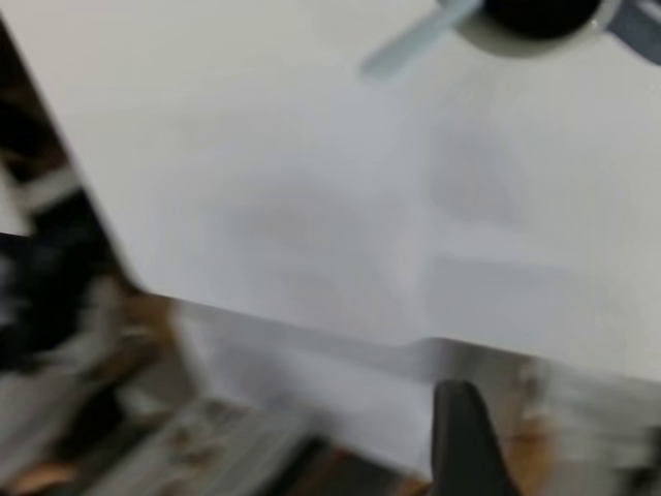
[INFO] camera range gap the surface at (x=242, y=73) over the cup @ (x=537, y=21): 22 cm
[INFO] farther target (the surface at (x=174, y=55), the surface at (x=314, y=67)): The surface at (x=174, y=55)
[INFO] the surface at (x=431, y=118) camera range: 42 cm
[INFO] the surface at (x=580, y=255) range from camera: 41 cm
